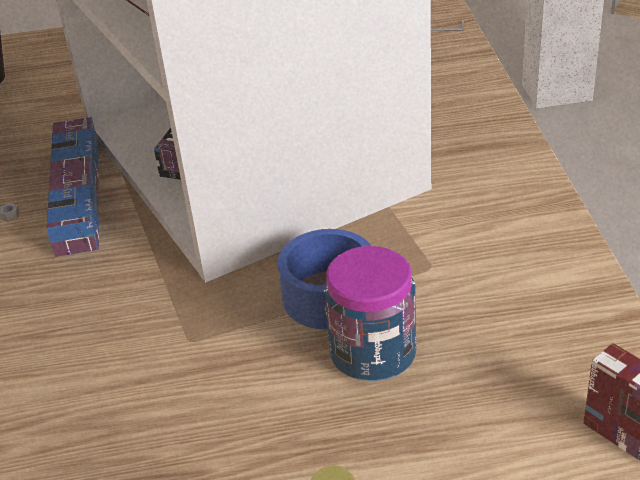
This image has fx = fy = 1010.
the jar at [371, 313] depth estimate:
84.7cm
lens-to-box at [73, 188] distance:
110.0cm
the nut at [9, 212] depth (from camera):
112.3cm
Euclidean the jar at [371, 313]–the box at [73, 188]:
41.7cm
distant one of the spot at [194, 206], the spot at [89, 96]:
The spot at [89, 96]
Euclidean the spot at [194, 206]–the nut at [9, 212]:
27.5cm
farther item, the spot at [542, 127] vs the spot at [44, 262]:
The spot at [542, 127]
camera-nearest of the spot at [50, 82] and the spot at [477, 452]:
The spot at [477, 452]
